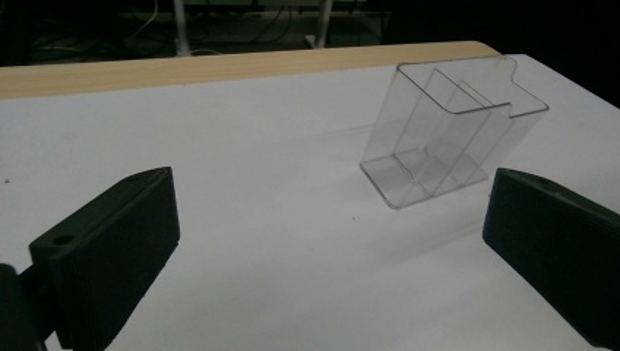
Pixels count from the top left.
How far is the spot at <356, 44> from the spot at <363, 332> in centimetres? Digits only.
199.9

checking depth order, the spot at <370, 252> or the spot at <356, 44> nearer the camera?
spot at <370, 252>

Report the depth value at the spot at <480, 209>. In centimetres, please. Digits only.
28.7

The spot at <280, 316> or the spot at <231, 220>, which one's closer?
spot at <280, 316>

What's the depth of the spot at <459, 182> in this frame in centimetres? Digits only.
28.8

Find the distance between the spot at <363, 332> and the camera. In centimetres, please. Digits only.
19.8

